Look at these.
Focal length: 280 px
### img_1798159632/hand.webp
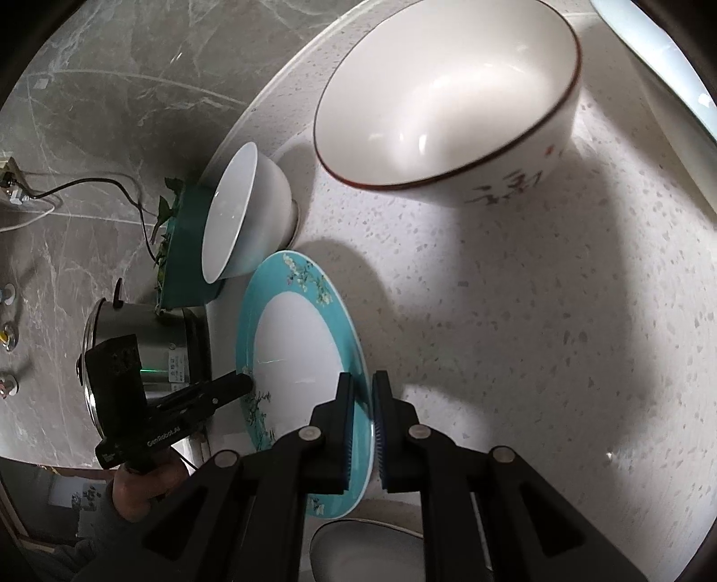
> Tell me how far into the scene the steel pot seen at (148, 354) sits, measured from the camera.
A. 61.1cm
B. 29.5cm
B.
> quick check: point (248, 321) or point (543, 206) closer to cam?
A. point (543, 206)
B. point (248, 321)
A.
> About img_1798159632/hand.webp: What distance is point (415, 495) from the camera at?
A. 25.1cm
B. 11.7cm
B.
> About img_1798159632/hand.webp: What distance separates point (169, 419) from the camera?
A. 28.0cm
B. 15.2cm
B.
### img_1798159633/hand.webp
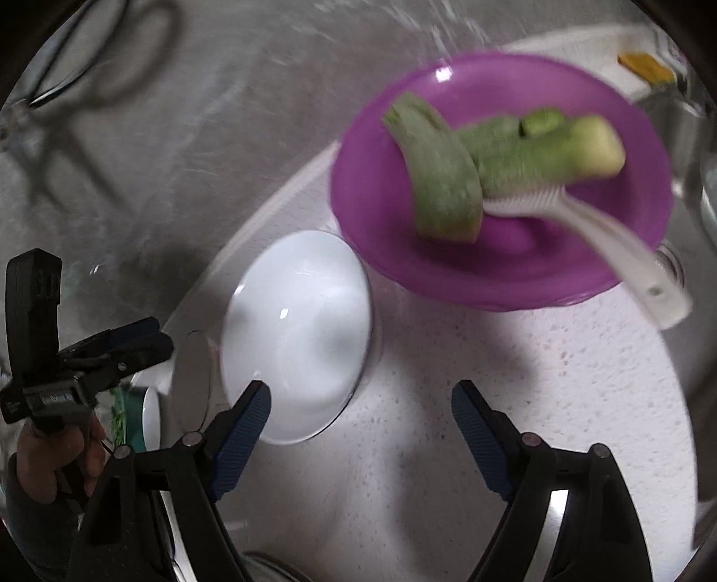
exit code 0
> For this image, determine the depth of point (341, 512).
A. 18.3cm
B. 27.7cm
A.
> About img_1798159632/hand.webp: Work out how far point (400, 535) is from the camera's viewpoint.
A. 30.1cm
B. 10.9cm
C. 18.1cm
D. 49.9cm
B.
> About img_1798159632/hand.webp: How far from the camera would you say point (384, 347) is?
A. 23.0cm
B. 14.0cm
B.
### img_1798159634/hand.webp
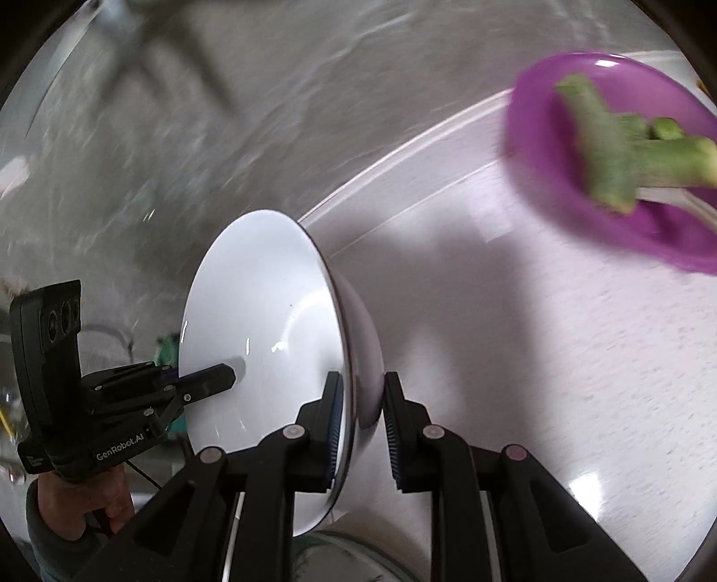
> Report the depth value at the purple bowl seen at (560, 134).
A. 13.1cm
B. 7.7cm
A.
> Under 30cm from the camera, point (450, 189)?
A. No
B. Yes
B.
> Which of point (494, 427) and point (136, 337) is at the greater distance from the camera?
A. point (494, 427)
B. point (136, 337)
B.
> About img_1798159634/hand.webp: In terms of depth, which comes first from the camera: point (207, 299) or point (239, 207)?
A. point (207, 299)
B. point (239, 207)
A.
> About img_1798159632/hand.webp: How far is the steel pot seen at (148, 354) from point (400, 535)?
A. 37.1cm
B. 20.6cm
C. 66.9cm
A.
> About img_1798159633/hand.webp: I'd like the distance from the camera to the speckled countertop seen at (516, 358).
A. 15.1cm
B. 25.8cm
A.
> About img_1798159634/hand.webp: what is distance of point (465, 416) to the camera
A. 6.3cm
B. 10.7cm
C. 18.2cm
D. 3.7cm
C.
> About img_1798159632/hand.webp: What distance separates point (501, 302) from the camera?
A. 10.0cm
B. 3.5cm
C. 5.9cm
A.
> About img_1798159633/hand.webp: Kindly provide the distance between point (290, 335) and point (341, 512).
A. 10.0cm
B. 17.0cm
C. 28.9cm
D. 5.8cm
B.
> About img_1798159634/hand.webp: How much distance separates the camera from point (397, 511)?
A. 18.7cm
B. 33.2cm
A.
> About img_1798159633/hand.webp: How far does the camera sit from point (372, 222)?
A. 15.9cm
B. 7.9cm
A.
